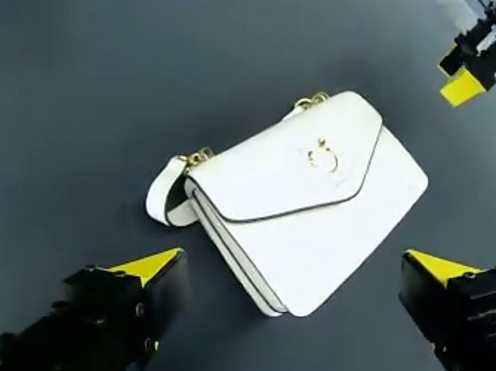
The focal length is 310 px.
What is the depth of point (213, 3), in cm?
38.8
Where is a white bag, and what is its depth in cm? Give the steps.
Location: (298, 203)
Edge pixels: (241, 143), (367, 256)
Span in pixels = sqrt((367 - 241)**2 + (256 - 143)**2) = 169 px
True span ~ 13.9 cm
Distance = focal length * true span / span in pixels = 310 * 13.9 / 169 = 25.5 cm
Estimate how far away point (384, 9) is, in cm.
55.6
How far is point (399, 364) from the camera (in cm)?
25.9
